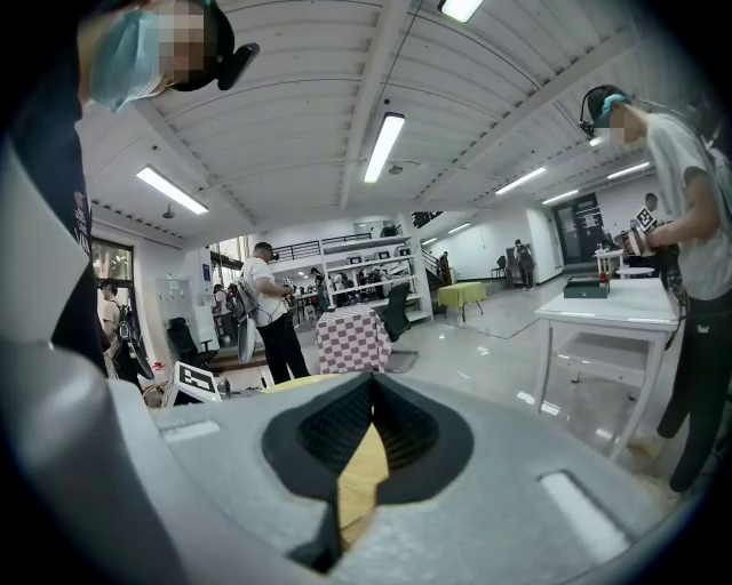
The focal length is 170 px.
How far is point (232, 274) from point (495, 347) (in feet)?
21.549

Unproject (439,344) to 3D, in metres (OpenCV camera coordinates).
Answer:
(1.065, 0.826, 2.434)

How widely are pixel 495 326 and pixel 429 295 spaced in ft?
5.130

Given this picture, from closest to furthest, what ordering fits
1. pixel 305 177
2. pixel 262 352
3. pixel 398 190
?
pixel 305 177 → pixel 262 352 → pixel 398 190

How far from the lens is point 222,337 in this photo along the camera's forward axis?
372.0 centimetres

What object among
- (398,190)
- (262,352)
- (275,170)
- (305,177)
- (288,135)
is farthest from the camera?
(398,190)

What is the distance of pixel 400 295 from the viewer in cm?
198.2

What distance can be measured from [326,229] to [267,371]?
158.50 inches

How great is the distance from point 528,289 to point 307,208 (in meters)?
6.145

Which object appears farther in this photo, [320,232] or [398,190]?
[320,232]

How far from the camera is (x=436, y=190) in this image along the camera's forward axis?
132.81 inches

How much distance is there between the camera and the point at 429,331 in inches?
119.38

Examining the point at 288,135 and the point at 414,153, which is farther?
the point at 414,153

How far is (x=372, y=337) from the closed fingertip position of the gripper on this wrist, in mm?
1760

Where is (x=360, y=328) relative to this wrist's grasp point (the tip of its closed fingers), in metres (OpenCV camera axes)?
(-0.077, 0.353, 1.672)

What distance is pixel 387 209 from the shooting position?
395.9 cm

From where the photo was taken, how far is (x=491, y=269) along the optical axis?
4.544 meters

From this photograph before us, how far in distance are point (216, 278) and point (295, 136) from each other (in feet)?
15.107

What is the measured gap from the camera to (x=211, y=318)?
3.239m

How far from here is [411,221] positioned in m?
4.069

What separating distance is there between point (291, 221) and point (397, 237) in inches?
92.12

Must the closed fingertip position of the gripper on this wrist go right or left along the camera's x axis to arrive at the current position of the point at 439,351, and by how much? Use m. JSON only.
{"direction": "right", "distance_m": 0.981}

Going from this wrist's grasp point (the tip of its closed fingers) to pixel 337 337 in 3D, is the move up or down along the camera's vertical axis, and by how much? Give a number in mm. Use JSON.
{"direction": "down", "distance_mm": 443}

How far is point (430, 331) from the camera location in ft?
9.927

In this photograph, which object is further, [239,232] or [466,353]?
[239,232]

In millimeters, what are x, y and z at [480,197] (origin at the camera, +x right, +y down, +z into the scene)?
(3269, -2707, 4190)

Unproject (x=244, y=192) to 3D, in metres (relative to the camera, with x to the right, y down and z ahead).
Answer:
(-2.107, -1.645, 2.330)
